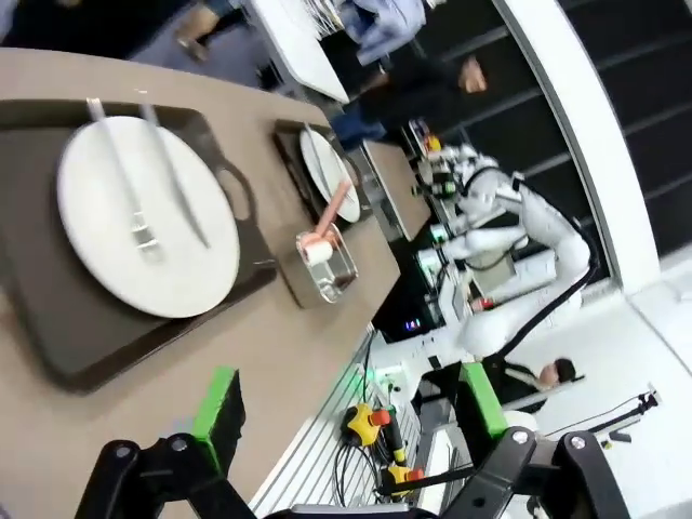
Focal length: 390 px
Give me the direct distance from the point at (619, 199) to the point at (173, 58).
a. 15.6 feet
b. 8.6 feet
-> a. 15.6 feet
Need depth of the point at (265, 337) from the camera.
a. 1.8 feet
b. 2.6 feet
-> a. 1.8 feet
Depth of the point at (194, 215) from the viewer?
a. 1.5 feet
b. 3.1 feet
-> a. 1.5 feet
